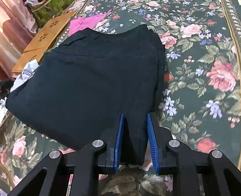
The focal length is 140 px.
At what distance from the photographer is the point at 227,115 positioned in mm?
132

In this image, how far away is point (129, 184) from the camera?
0.11 meters

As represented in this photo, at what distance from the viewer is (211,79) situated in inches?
6.88

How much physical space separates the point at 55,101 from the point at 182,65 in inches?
7.98

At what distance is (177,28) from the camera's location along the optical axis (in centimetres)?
29.7

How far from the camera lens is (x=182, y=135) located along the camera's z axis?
0.14 meters

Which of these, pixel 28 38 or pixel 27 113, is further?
pixel 28 38

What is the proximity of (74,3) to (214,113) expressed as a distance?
4.157 feet

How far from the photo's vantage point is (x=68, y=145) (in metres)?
0.14

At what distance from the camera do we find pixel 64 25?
0.71m

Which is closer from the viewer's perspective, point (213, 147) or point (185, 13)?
point (213, 147)

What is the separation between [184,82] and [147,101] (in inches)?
3.76

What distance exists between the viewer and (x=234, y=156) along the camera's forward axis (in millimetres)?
101

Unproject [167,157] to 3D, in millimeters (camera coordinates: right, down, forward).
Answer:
(25, 34, 70)

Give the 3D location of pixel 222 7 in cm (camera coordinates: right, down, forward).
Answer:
(27.7, -24.4, 25.0)

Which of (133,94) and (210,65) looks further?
(210,65)

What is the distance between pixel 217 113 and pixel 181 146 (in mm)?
106
